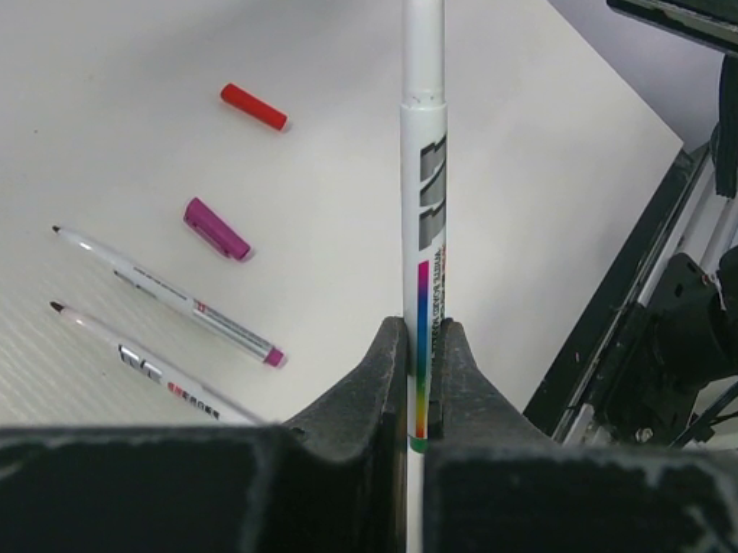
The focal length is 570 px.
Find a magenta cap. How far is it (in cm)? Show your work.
Pixel: (201, 217)
Opposite edges: (188, 206), (244, 258)
Size in the image = √((244 − 188)² + (258 − 206)²) = 76 px
Real size ≈ 4.2 cm
Distance = focal length × real size ÷ size in the image = 570 × 4.2 ÷ 76 = 31.5 cm
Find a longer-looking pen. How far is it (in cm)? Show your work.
Pixel: (127, 270)
Opposite edges: (54, 227), (283, 362)
Size in the image = √((283 − 54)² + (362 − 227)²) = 266 px
Real size ≈ 13.4 cm
Distance = focal length × real size ÷ size in the image = 570 × 13.4 ÷ 266 = 28.7 cm
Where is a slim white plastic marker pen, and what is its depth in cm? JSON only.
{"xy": [422, 123], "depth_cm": 11.2}
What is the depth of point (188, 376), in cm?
28.9
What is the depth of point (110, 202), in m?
0.30
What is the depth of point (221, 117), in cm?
35.7
